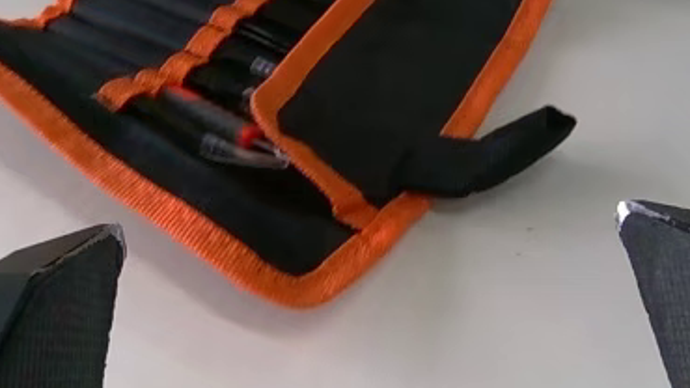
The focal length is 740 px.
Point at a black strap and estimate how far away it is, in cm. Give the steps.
Location: (448, 166)
Edge pixels: (398, 181), (569, 133)
Span in the image = √((569 − 398)² + (181 − 133)²) = 178 px
Actual span ≈ 5.2 cm
Distance = focal length × actual span ÷ span in the image = 740 × 5.2 ÷ 178 = 21.6 cm
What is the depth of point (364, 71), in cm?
23.2
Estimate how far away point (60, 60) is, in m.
0.232
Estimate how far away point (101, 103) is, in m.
0.219
